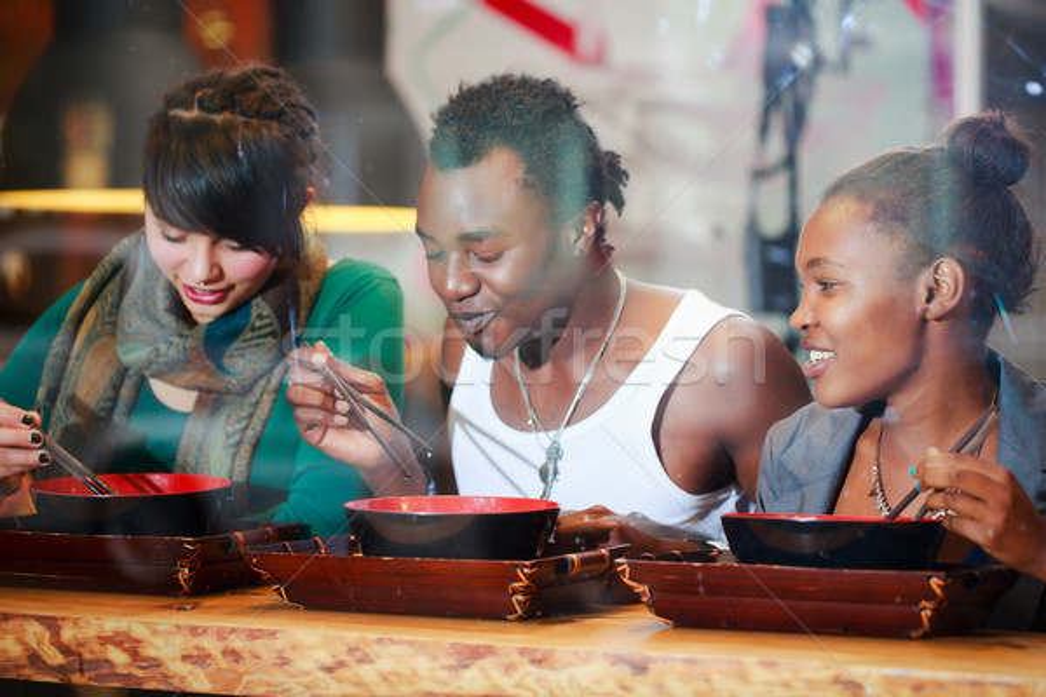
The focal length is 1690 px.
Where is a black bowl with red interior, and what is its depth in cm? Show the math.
Pixel: (834, 541)
Endpoints: (727, 537), (940, 546)
Size in pixels = sqrt((940 - 727)^2 + (546 - 537)^2) = 213 px
Real size: about 17.0 cm
Distance = focal length * real size / size in pixels = 1690 * 17.0 / 213 = 134.9 cm
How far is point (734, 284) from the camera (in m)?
1.616
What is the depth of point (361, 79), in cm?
180.4
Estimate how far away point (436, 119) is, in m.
1.732
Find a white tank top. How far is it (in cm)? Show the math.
Pixel: (595, 441)
Endpoints: (452, 448), (734, 483)
Size in pixels = sqrt((734 - 452)^2 + (483 - 448)^2) = 284 px
Real size: about 28.0 cm
Distance = focal length * real size / size in pixels = 1690 * 28.0 / 284 = 166.6 cm
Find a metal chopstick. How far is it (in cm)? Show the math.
Pixel: (957, 448)
Endpoints: (891, 520), (998, 410)
Size in pixels = sqrt((998 - 891)^2 + (520 - 410)^2) = 153 px
Real size: about 13.4 cm
Distance = focal length * real size / size in pixels = 1690 * 13.4 / 153 = 148.0 cm
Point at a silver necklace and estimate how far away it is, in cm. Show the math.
Pixel: (536, 424)
Endpoints: (541, 497), (619, 270)
Size in pixels = sqrt((619 - 541)^2 + (497 - 270)^2) = 240 px
Real size: about 23.9 cm
Distance = focal length * real size / size in pixels = 1690 * 23.9 / 240 = 168.3 cm
